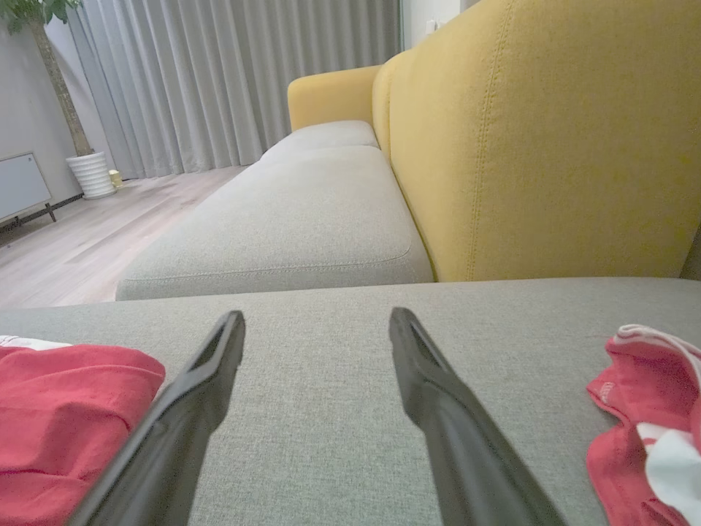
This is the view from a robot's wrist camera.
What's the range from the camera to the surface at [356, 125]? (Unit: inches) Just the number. 91.8
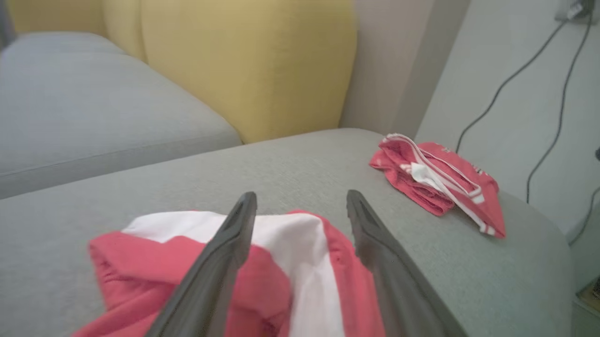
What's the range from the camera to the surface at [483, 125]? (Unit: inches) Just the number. 27.5
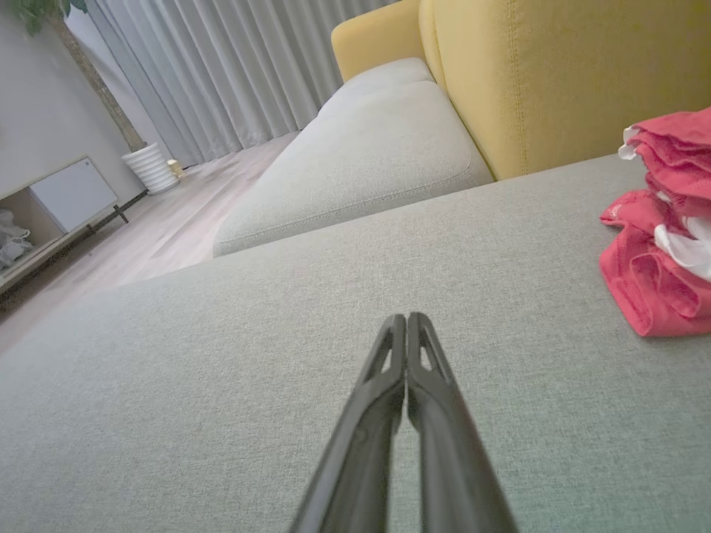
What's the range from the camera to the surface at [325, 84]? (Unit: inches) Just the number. 142.5
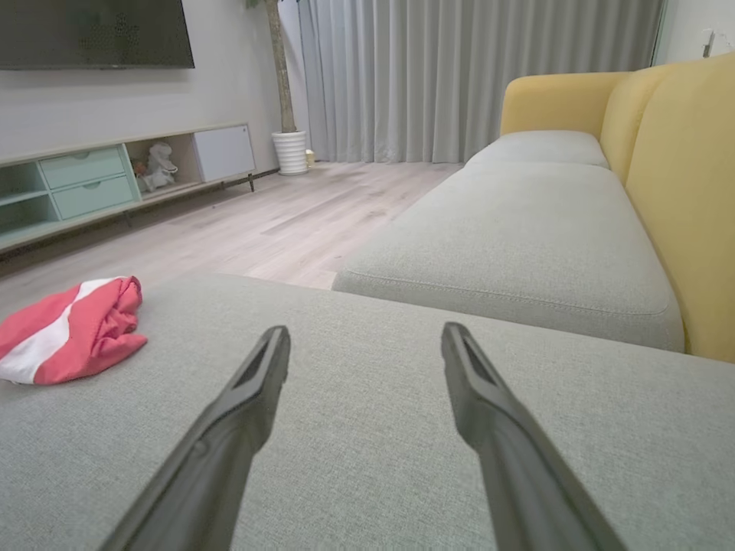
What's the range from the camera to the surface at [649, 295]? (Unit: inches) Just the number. 21.3
